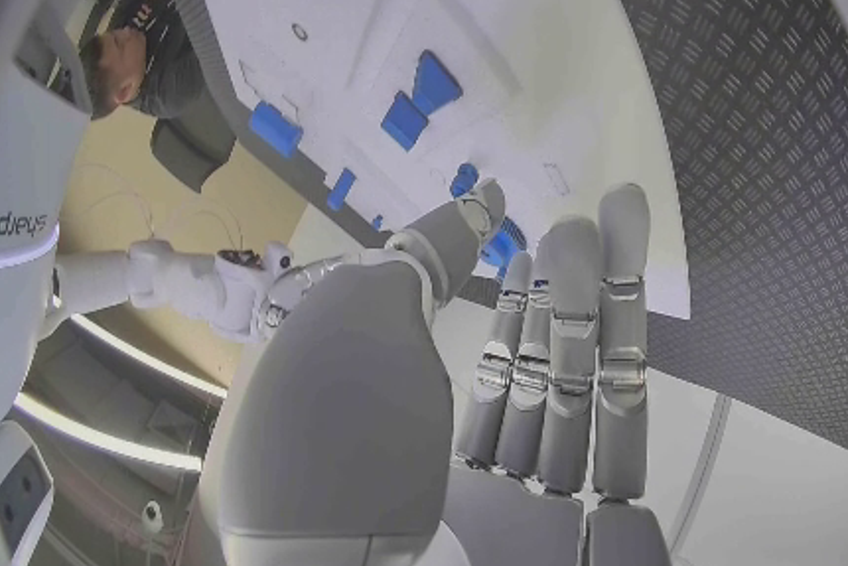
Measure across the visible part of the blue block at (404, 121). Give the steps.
True size ≈ 1.9 cm
Edge pixels: (390, 108), (418, 133)
Size in pixels = √((418 − 390)² + (133 − 108)²) = 38 px
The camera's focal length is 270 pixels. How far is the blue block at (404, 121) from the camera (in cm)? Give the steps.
Depth = focal length × true size / size in pixels = 270 × 1.9 / 38 = 13.5 cm
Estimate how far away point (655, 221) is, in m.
0.111
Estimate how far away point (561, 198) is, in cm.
14.3
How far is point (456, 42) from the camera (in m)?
0.090
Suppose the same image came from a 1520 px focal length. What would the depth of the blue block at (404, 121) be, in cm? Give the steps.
Depth = focal length × true size / size in pixels = 1520 × 1.9 / 38 = 76.0 cm
